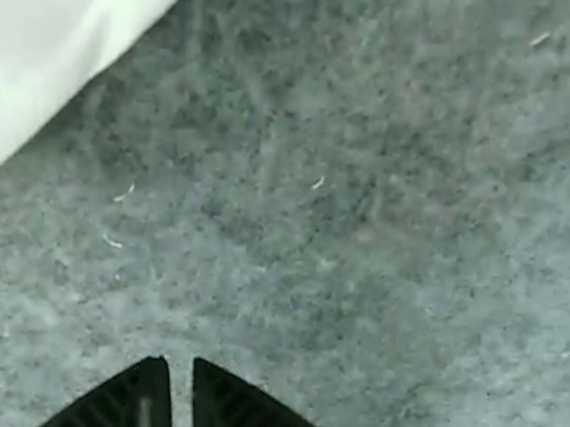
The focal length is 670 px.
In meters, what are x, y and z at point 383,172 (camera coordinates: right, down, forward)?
(0.021, -0.009, 0.147)

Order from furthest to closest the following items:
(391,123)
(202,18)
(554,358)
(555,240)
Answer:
(554,358)
(555,240)
(391,123)
(202,18)

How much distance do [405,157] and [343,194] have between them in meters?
0.015

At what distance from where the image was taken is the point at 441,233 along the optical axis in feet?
0.527

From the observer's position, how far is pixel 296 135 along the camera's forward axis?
0.137m

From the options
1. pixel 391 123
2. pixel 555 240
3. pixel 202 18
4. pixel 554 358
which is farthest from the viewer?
pixel 554 358

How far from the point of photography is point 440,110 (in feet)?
0.466

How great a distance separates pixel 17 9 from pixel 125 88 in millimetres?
28

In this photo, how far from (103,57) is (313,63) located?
40 mm

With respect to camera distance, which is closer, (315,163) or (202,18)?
(202,18)

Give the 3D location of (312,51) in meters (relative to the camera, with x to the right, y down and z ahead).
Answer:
(0.005, -0.030, 0.128)

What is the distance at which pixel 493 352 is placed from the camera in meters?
0.190

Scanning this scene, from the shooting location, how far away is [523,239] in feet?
0.549

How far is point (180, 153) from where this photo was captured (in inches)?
5.25

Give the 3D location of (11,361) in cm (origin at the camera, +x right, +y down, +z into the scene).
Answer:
(-6.5, 3.5, 15.3)

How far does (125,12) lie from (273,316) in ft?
0.275

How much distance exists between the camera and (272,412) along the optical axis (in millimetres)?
108

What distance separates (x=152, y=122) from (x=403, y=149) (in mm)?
53

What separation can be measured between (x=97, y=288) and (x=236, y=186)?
0.130ft

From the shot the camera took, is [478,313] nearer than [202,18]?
No

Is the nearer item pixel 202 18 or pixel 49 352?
pixel 202 18

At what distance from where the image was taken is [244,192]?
0.465 ft

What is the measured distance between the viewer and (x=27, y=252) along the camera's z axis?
137 millimetres
